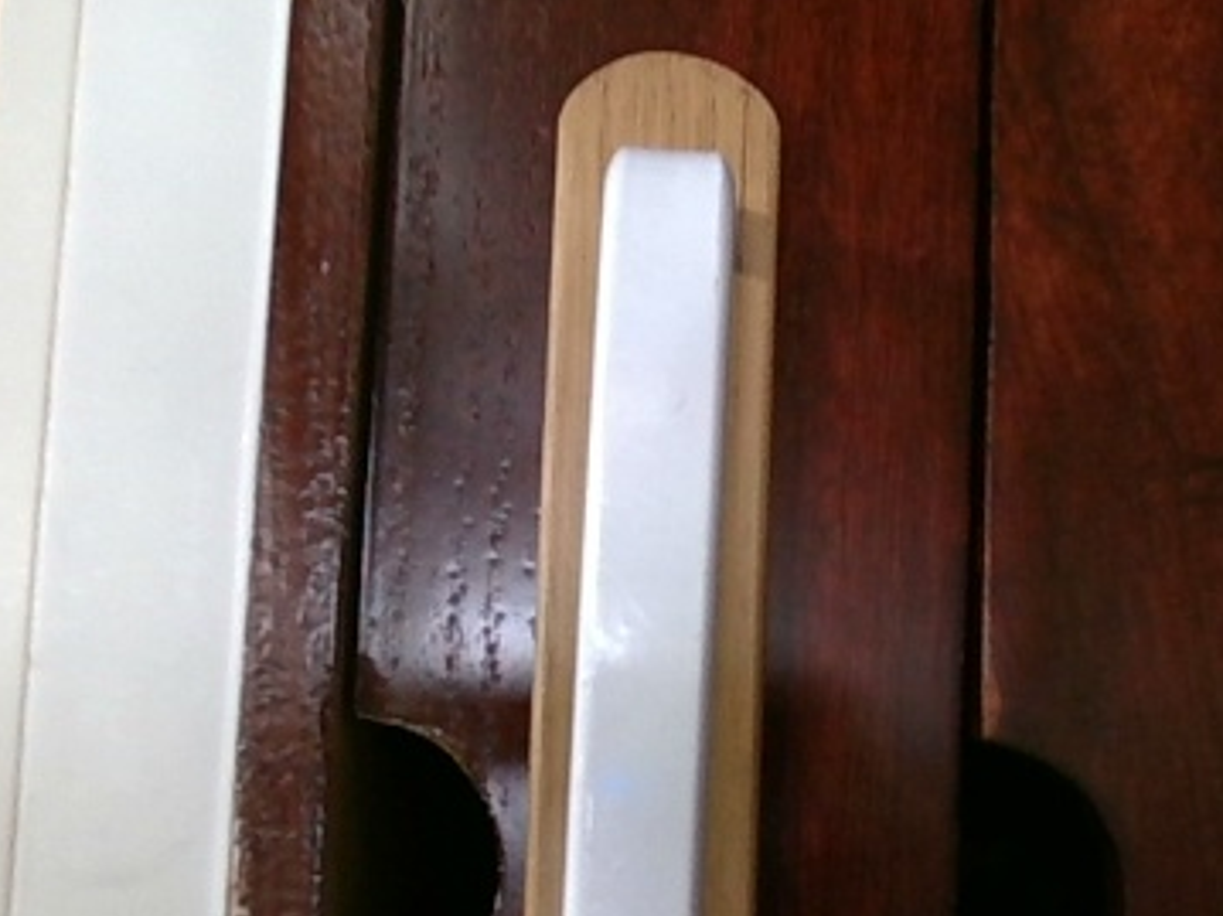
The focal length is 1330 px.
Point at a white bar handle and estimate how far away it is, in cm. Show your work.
Position in the image: (642, 788)
Edges: (572, 789), (701, 795)
Size in pixels = sqrt((701 - 572)^2 + (795 - 789)^2) = 129 px
True size ≈ 1.4 cm
Depth = focal length * true size / size in pixels = 1330 * 1.4 / 129 = 14.4 cm
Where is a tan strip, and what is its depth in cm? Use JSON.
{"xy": [747, 478], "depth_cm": 16.0}
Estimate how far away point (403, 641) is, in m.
0.17
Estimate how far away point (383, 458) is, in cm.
17.6
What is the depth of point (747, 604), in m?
0.16
